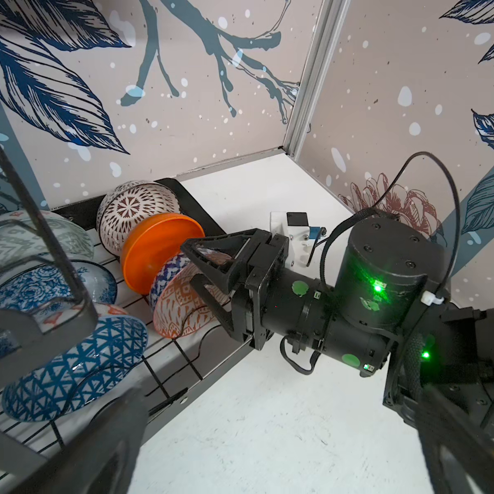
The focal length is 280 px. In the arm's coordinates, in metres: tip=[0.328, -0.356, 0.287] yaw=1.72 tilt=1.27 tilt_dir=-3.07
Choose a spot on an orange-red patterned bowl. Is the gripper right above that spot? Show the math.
Orange-red patterned bowl: pixel (180, 312)
Spot straight below the gripper: below the picture
Offset right in the picture ≈ -0.061 m
Offset up in the picture ≈ 0.150 m
Picture right, in the arm's axes = (cos(yaw), sin(yaw)) = (cos(1.72), sin(1.72)) = (-0.149, 0.989)
Picture up, in the arm's axes = (-sin(yaw), cos(yaw)) = (-0.989, -0.149)
Move = offset right · picture right + offset up · picture up = -0.061 · (-0.149, 0.989) + 0.150 · (-0.989, -0.149) = (-0.139, -0.083) m
Target = tip + move = (0.328, -0.356) + (-0.139, -0.083) = (0.189, -0.439) m
Distance to move = √((-0.139)² + (-0.083)²) = 0.162 m
Lined up (within 0.02 m)? 0.162 ≥ 0.02, so no
